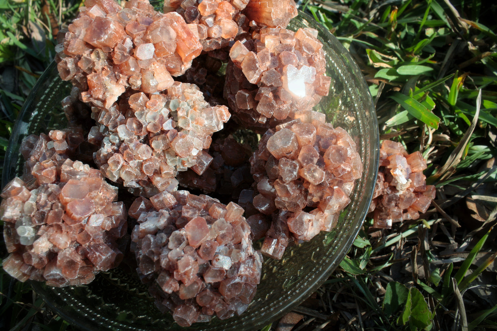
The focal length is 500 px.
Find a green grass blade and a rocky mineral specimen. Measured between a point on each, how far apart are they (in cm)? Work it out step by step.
Green grass blade: at (470, 259), depth: about 24.0 cm
Rocky mineral specimen: at (303, 178), depth: about 20.3 cm
Gap in the image plane: about 9.2 cm
Depth gap = 24.0 - 20.3 = 3.7 cm
Total distance = sqrt(gap in the image plane^2 + depth gap^2) = sqrt(9.2^2 + 3.7^2) = 9.9 cm
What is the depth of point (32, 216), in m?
0.189
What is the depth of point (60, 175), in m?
0.199
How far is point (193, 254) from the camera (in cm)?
18.4
